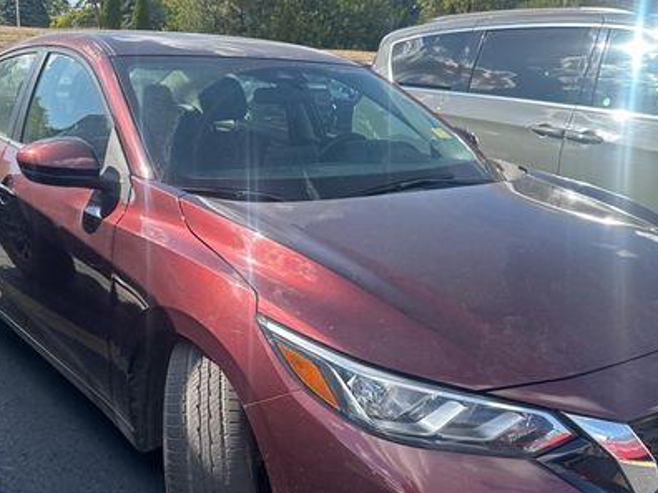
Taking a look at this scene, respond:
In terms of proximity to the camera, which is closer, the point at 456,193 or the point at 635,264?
the point at 635,264

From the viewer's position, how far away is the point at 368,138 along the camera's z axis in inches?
124

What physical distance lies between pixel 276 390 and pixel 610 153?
3.58 metres

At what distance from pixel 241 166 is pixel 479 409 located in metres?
1.35

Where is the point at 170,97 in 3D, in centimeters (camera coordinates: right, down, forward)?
(-58, -55, 290)

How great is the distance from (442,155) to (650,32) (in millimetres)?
2368

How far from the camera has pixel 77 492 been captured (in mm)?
2740

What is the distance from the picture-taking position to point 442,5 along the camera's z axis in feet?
239

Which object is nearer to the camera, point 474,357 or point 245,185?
point 474,357

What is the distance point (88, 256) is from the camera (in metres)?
2.67

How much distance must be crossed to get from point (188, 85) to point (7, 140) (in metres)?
1.03

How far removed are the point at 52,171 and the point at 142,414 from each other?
85 centimetres

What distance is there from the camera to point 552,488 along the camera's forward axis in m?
1.66

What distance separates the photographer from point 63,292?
112 inches

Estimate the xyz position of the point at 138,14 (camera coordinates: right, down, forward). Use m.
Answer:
(-9.70, -11.81, 40.33)

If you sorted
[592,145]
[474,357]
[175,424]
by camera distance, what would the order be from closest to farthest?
[474,357] < [175,424] < [592,145]

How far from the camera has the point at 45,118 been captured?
130 inches

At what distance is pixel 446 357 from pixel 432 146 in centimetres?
164

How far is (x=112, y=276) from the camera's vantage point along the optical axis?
8.29 ft

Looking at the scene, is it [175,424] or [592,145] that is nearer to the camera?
[175,424]

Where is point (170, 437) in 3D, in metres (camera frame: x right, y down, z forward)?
(-0.45, 0.54, 2.16)

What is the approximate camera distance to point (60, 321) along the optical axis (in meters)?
2.91

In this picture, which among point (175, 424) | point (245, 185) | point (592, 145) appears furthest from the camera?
point (592, 145)
